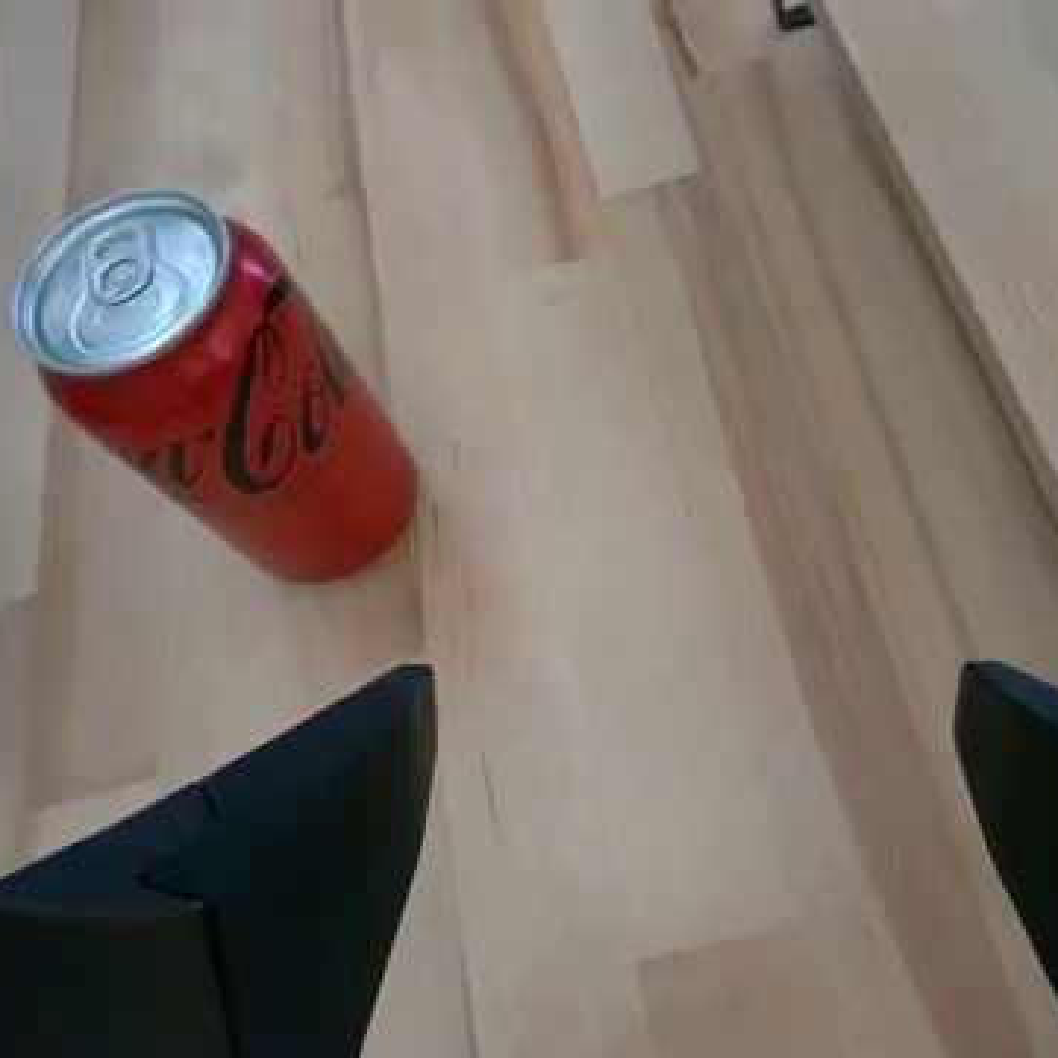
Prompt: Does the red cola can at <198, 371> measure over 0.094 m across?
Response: no

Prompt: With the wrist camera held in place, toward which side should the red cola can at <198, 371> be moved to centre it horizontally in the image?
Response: right

